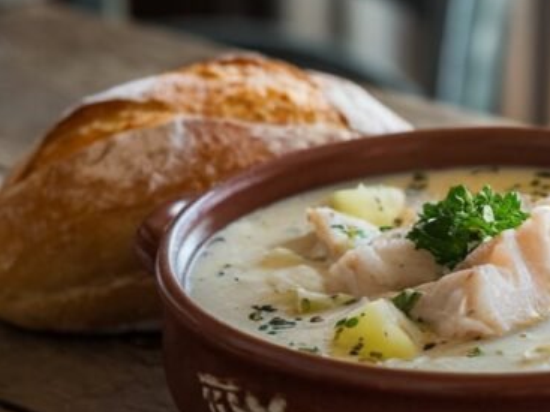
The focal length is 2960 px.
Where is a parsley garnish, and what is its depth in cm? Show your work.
Location: (465, 222)
Edge pixels: (412, 241), (520, 200)
Span in pixels = √((520 - 412)² + (241 - 200)²) = 116 px
True span ≈ 3.0 cm
Depth = focal length · true span / span in pixels = 2960 · 3.0 / 116 = 76.6 cm
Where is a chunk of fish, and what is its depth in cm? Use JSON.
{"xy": [507, 279], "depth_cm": 76.2}
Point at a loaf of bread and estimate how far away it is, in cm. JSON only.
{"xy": [140, 174], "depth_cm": 86.4}
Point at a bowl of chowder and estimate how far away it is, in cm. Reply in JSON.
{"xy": [495, 324], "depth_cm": 75.5}
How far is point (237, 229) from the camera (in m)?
0.826
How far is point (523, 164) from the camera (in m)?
0.872
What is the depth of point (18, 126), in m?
1.044
